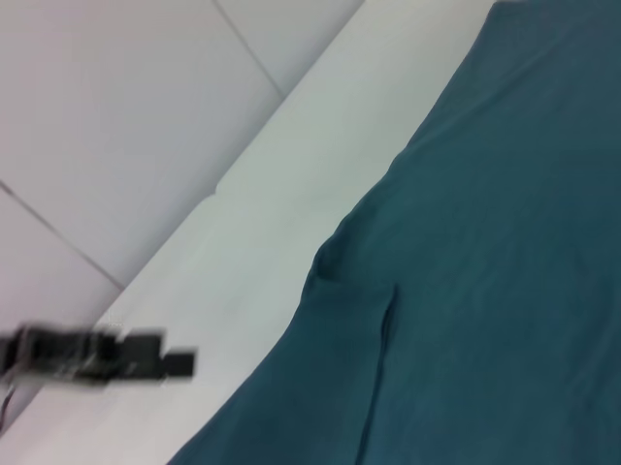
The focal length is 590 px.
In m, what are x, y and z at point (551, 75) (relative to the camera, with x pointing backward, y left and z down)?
(-0.540, -0.214, -0.146)

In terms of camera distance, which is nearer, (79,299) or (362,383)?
(362,383)

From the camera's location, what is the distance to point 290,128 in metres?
0.824

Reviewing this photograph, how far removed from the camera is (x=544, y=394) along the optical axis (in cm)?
33.3

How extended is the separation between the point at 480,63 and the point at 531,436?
16.93 inches

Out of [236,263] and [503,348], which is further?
[236,263]

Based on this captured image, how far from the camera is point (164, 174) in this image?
0.811 m

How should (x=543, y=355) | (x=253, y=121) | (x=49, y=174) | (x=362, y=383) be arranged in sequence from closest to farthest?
(x=543, y=355), (x=362, y=383), (x=49, y=174), (x=253, y=121)

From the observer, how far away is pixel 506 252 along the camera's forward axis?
0.424 meters

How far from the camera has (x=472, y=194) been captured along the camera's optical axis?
491 mm

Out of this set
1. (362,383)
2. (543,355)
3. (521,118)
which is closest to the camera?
(543,355)

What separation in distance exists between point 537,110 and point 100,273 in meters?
0.569

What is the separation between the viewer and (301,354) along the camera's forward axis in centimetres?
47.7

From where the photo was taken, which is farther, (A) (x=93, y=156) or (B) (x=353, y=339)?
(A) (x=93, y=156)

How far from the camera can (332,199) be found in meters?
0.621

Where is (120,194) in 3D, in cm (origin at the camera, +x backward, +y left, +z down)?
(-77.9, 25.8, -5.3)

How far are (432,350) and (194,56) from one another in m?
0.585

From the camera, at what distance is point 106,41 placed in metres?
0.743

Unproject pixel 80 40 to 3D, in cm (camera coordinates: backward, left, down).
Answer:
(-72.3, 28.8, -23.7)

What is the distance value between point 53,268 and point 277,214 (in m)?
0.299

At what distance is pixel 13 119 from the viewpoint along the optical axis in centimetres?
68.6

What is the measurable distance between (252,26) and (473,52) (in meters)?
0.361

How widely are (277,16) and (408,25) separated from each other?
0.209 meters
